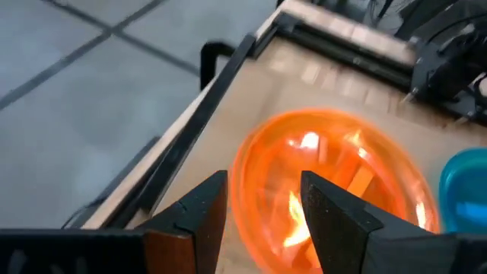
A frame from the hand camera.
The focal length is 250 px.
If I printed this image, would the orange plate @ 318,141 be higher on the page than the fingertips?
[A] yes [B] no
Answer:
A
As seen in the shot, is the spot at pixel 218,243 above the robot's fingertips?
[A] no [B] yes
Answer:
A
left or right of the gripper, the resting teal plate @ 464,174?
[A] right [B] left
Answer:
A
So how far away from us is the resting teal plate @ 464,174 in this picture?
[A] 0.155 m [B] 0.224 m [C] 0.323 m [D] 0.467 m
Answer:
B
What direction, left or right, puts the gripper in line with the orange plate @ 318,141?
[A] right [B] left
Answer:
A
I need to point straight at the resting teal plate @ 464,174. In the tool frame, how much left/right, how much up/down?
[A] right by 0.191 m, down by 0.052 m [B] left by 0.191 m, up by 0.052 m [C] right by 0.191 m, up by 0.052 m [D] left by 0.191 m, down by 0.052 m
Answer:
A
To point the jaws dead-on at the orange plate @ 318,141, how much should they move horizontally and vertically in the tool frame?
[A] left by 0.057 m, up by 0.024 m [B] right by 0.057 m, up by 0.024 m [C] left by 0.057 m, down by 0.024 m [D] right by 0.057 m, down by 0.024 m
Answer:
D
